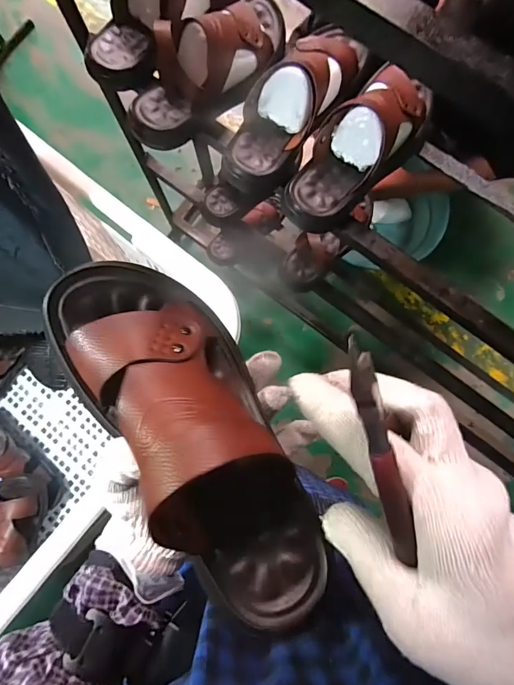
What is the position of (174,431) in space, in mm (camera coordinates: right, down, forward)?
(-43, 46, 204)

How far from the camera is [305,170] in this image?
0.56 metres

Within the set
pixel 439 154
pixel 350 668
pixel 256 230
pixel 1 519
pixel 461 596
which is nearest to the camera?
pixel 461 596

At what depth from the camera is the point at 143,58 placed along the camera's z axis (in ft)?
1.95

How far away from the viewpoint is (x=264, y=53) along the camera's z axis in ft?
1.92

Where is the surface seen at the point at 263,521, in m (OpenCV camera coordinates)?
(0.004, 0.122, 0.269)

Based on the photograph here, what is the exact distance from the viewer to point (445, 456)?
17.0 cm

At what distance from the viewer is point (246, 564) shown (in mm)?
254

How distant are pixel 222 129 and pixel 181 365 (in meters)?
0.49

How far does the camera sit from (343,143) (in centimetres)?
53.9

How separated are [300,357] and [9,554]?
909 mm

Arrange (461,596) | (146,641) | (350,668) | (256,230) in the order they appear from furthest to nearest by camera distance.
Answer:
(256,230) → (146,641) → (350,668) → (461,596)

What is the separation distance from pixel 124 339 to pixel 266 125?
0.46 metres

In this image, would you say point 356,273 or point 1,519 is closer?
point 1,519

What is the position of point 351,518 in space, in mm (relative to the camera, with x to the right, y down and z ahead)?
(45, 84, 189)

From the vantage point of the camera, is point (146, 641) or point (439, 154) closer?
point (146, 641)

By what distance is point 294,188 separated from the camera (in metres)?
0.55

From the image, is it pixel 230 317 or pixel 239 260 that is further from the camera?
pixel 239 260

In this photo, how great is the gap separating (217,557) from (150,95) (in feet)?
2.00

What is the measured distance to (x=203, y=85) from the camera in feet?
1.76

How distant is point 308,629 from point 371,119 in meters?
0.54

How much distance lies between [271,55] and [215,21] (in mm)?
106

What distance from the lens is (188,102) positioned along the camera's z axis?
0.56 metres
